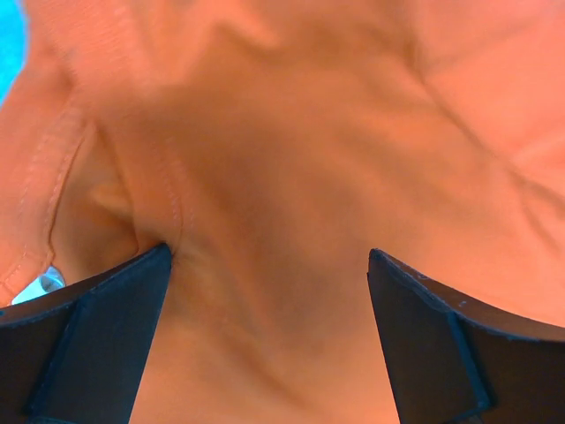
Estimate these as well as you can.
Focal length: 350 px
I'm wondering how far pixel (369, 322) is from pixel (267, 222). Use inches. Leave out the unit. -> 3.4
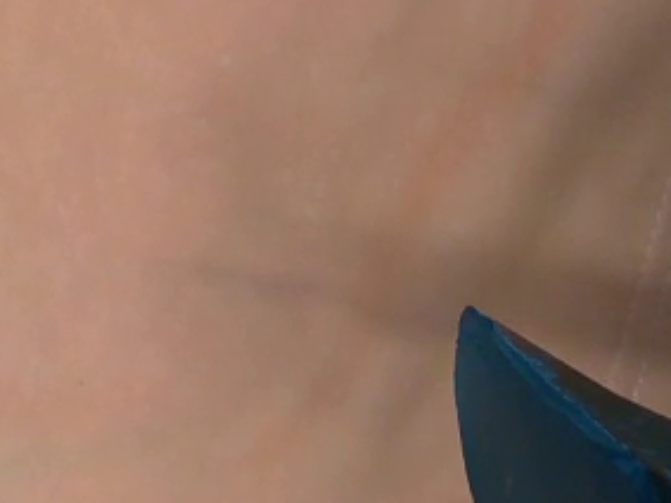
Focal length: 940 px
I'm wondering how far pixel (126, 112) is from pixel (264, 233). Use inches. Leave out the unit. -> 1.7
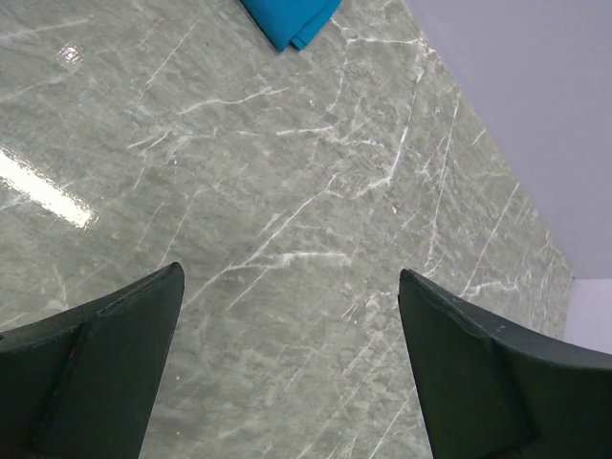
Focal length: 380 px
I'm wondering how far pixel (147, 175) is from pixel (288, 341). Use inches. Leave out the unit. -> 8.1
